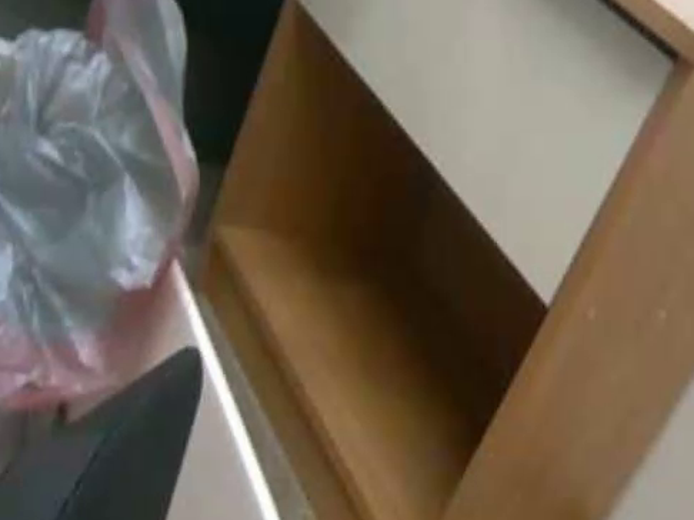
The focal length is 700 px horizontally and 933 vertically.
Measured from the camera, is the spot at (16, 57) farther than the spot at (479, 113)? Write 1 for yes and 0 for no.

0

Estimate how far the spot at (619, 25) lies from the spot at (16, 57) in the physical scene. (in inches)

Roughly 13.6 inches in a straight line.

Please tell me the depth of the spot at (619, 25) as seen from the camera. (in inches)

Maybe 17.3 inches.

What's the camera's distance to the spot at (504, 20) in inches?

19.7 inches.

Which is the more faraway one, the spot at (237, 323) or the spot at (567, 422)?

The spot at (237, 323) lies farther out.

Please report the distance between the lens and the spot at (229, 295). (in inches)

Roughly 30.8 inches.

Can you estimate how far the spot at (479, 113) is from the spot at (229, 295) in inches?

Around 14.4 inches.

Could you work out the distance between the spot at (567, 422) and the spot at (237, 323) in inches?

About 14.6 inches, straight-line.

